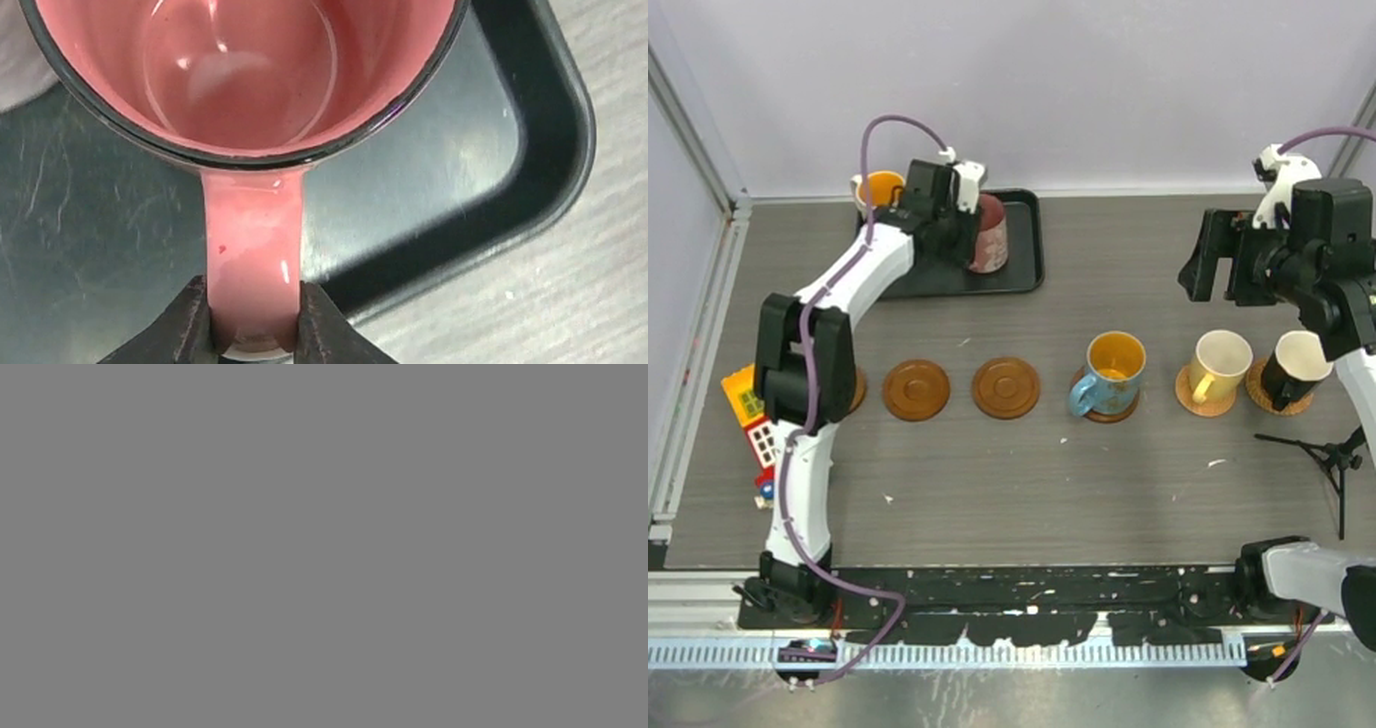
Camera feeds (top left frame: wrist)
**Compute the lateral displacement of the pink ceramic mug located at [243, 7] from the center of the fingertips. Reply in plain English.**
For the pink ceramic mug located at [243, 7]: 0.2 centimetres to the left.

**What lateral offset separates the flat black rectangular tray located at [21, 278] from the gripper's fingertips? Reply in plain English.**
About 9.0 centimetres to the left, I think.

